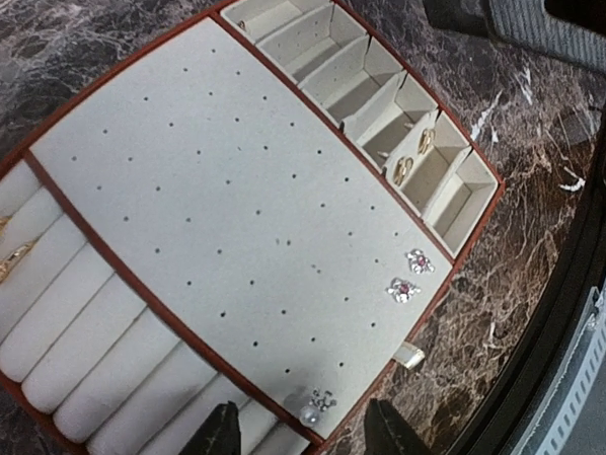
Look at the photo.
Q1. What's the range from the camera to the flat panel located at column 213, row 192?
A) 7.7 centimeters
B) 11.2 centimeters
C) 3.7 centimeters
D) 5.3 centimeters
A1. B)

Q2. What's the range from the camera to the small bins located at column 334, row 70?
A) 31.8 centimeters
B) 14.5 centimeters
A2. B)

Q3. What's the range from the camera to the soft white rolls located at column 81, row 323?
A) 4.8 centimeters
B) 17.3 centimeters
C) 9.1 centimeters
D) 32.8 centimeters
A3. C)

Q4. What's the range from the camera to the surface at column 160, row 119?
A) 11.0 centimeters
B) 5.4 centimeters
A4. A)

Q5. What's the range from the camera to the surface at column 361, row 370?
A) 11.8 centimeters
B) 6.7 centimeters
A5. A)

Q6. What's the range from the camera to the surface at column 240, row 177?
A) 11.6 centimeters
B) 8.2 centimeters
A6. A)

